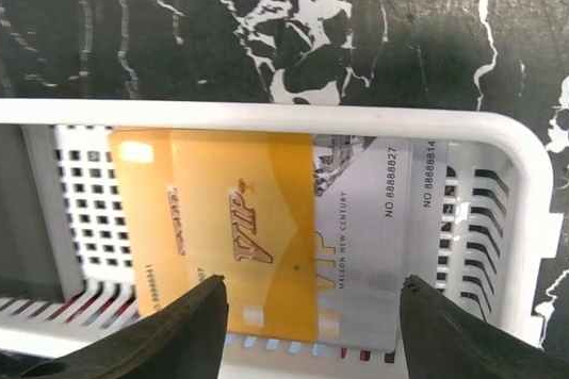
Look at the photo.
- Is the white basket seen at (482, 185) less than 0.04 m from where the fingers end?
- nope
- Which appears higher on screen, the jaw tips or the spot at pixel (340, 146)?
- the spot at pixel (340, 146)
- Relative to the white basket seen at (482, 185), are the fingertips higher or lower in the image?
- lower
